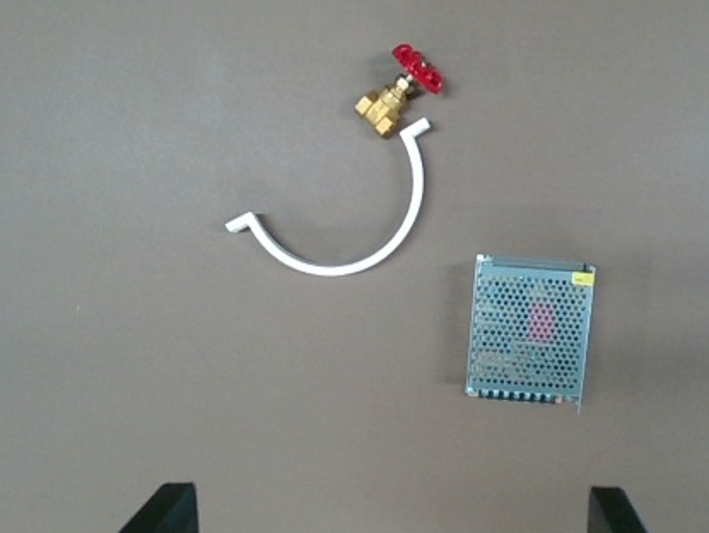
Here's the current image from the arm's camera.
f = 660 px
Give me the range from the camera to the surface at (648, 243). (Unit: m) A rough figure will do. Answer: 0.57 m
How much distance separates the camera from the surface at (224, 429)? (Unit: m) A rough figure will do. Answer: 0.64 m
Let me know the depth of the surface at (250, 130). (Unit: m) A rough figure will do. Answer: 0.61 m
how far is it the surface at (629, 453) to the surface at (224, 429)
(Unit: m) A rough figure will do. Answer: 0.38 m
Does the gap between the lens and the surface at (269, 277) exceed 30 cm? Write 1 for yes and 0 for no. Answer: 1
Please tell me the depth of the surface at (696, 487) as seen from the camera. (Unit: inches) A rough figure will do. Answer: 23 in
